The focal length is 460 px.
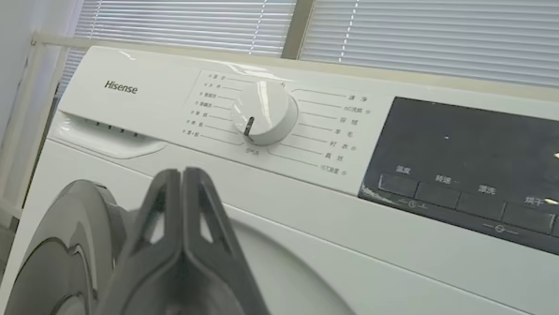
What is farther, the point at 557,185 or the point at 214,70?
the point at 214,70

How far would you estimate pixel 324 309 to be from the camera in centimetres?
34.0

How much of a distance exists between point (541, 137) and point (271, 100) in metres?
0.168

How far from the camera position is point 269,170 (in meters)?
0.362

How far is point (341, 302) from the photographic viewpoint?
1.092 ft

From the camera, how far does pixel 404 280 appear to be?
0.320 m

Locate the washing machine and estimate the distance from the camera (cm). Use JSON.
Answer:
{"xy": [410, 304], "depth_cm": 31.6}

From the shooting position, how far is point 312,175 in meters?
0.352

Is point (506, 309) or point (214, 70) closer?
point (506, 309)

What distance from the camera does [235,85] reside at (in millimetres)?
380

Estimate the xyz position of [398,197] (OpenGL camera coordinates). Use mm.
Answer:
(74, -24, -331)

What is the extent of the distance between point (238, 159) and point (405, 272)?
138mm

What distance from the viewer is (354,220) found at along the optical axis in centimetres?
33.6

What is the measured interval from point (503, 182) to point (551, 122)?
0.154 ft

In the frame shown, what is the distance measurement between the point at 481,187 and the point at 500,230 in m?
0.026

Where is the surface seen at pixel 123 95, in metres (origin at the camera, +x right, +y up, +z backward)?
(-0.149, 0.059, -0.422)

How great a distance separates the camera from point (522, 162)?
1.035 ft
